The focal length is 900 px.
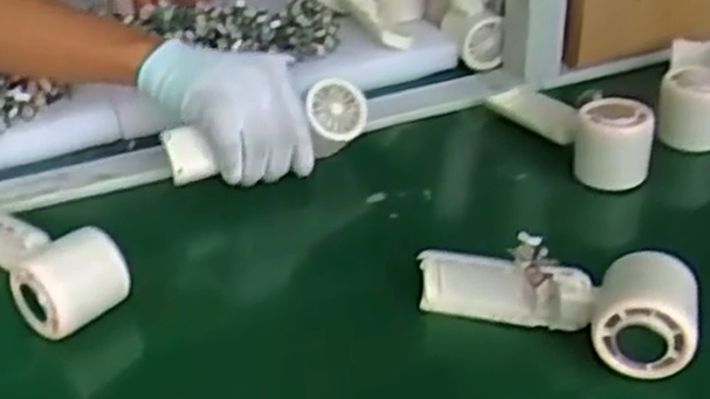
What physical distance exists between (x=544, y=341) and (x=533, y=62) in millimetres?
331

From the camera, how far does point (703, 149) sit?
71.7 cm

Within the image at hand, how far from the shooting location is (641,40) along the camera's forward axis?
0.84 meters

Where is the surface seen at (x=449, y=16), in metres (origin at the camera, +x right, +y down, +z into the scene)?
(0.089, -0.172, 0.847)

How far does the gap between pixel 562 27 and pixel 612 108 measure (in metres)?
0.15

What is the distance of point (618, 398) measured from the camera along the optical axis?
0.53 meters

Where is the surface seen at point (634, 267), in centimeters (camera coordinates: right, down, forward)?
(16.4, 4.0, 53.0)

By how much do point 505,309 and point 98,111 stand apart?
1.295 ft

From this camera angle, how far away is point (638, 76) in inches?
32.90

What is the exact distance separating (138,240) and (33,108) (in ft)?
0.47

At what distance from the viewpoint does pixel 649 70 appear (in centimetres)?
82.9

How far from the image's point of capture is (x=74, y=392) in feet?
1.90

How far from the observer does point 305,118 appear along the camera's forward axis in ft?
2.26

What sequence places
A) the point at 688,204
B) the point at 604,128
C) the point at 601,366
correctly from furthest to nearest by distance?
the point at 688,204, the point at 604,128, the point at 601,366

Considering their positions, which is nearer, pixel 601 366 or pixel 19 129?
pixel 601 366

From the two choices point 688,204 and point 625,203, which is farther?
point 688,204

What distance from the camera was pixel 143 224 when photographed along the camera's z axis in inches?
30.58

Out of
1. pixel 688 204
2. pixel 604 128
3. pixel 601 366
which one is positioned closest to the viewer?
pixel 601 366

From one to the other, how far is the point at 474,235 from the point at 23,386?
47.1cm

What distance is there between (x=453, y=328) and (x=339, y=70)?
0.29 metres

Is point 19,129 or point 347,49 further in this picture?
point 347,49

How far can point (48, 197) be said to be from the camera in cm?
70.5

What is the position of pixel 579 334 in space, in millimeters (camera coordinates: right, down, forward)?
(134, 80, 539)
